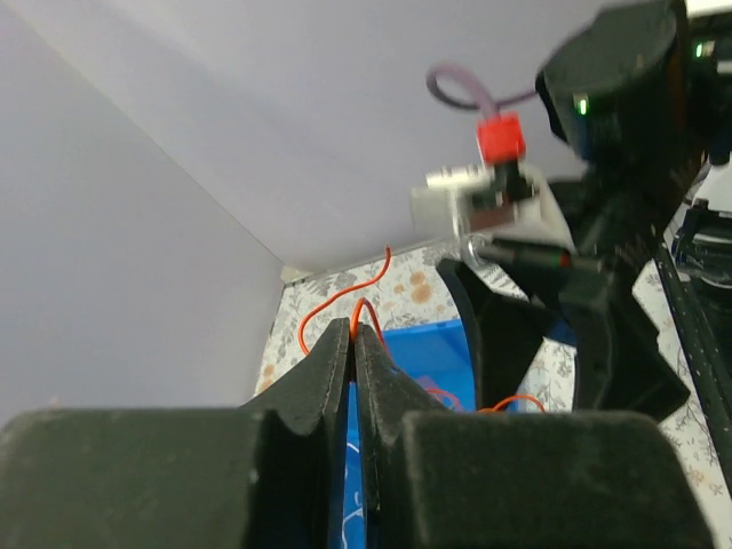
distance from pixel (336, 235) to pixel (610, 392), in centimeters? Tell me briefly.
Pixel (610, 392) lies at a distance from pixel (336, 235) of about 76.4 cm.
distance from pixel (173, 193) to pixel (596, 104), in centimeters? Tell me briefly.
Pixel (596, 104) lies at a distance from pixel (173, 193) of about 80.0 cm.
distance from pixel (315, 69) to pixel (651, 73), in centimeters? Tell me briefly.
Pixel (651, 73) lies at a distance from pixel (315, 69) of about 54.0 cm.
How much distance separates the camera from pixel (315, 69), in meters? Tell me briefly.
The z-distance from the camera to pixel (315, 69) is 0.652 m.
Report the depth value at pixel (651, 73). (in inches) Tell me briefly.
From the viewpoint of this photo, pixel (651, 73) is 7.7 in away.
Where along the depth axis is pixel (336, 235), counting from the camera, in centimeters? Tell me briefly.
Measured from the camera, pixel (336, 235) is 94.3 cm away.
